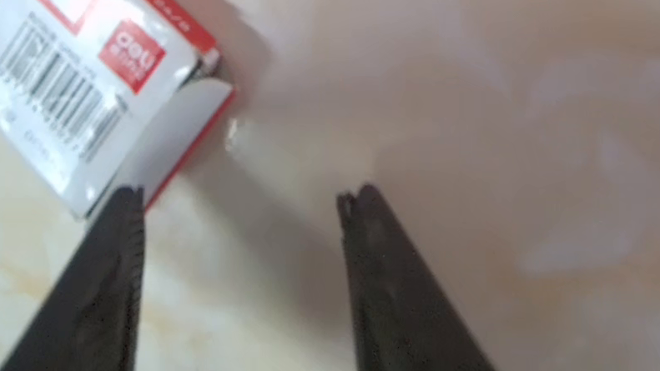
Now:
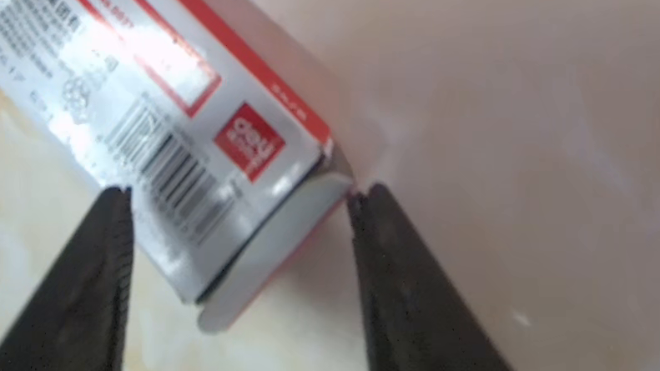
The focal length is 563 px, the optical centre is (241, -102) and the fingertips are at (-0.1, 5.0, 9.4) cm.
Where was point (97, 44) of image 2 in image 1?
out of view
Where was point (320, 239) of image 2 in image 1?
[207, 143]
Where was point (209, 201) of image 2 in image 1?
[96, 116]
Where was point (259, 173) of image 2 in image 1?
[142, 84]
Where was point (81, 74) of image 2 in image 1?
out of view
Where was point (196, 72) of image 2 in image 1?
out of view
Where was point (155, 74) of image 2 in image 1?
out of view
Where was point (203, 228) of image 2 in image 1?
[92, 144]
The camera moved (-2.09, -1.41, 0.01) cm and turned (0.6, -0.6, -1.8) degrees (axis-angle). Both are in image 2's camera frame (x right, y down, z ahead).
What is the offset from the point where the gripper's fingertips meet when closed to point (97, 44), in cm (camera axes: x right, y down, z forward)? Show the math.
Same point in image 1: out of view, so can't triangulate
Depth by eye ≈ 10.8 cm
Right of the camera ≈ -2.8 cm
Down from the camera ≈ 2.6 cm
From the fingertips = (right, down, depth) - fingertips = (-2.8, 2.6, 10.8) - (-0.1, 5.0, 9.4) = (-2.7, -2.4, 1.4) cm
Between the fingers? no
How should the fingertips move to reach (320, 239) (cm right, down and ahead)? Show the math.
Same point in image 1: (207, 143)
Lens distortion: small
With the camera's turn undone = (207, 143) rotated by (-0.6, 0.6, 1.8) degrees = (205, 149)
Parallax in x = 205 - 320 = -115 px
Pixels from centre = 205 - 241 = -36 px
Depth = (focal length · move right - pixels from centre · move ahead) / parallax = (563 · (-2.09) - (-36) · 0.01) / (-115) = (-1176.67 - (-0.36)) / (-115) = -1176.31 / (-115) = 10.2 cm
Right of the camera ≈ 1.5 cm
Down from the camera ≈ 5.8 cm
From the fingertips = (right, down, depth) - fingertips = (1.5, 5.8, 10.2) - (-0.1, 5.0, 9.4) = (1.6, 0.8, 0.8) cm
Between the fingers? maybe
